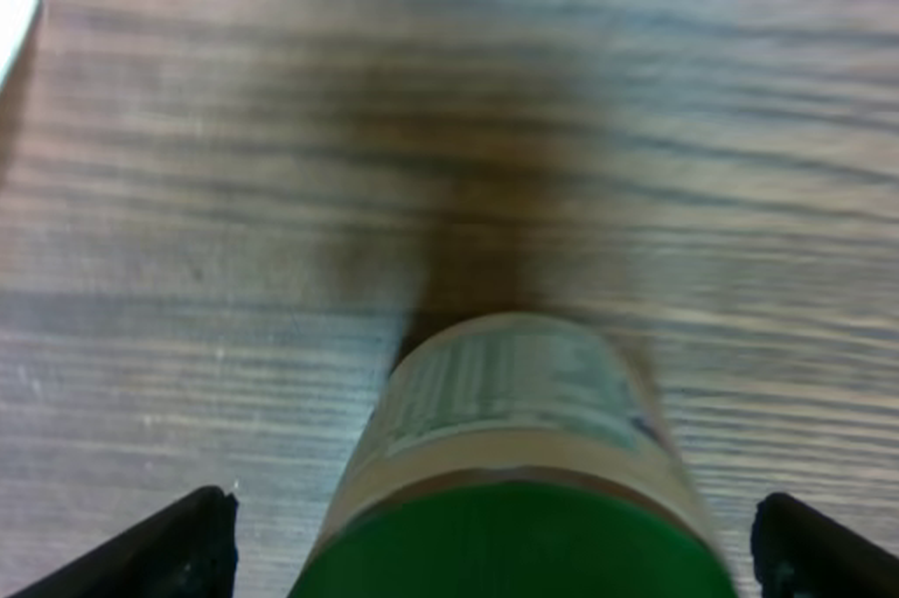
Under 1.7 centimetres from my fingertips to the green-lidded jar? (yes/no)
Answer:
No
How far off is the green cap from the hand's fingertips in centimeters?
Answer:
3.7
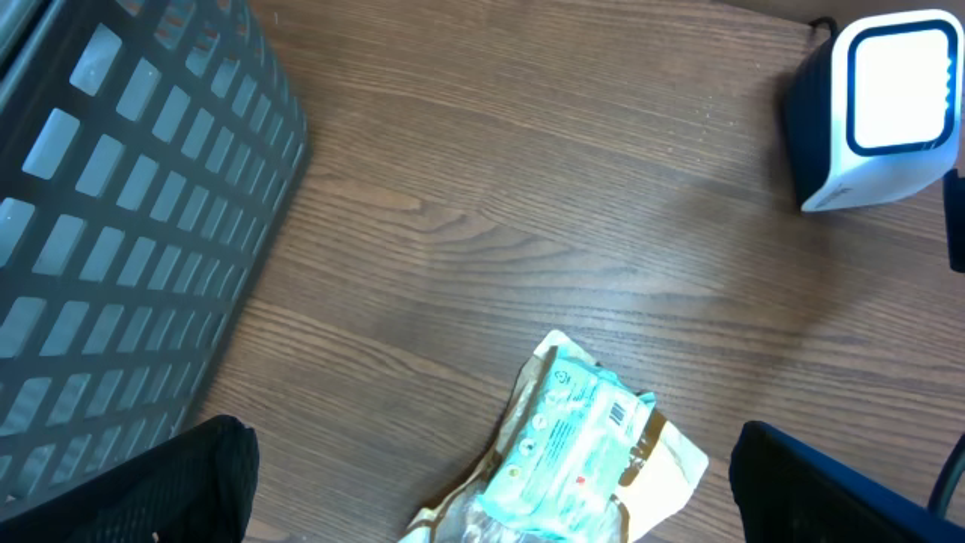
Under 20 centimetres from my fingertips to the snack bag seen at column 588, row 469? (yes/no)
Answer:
No
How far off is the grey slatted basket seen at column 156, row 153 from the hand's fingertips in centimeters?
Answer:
22.7
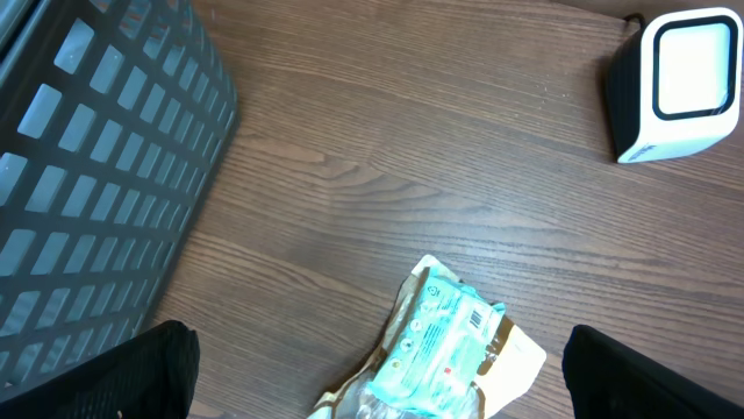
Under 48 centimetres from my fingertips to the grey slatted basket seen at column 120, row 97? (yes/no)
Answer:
Yes
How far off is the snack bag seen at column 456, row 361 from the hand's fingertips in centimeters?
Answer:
26.9
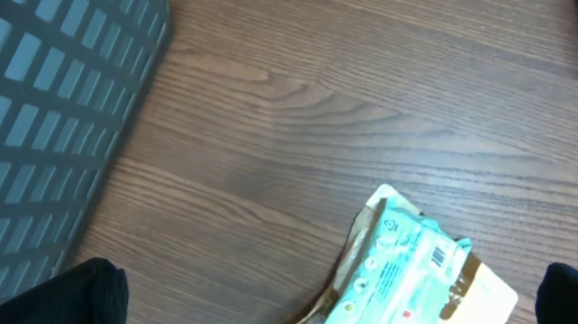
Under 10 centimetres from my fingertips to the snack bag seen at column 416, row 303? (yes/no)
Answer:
No
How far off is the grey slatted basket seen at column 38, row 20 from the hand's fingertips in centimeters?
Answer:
22.7
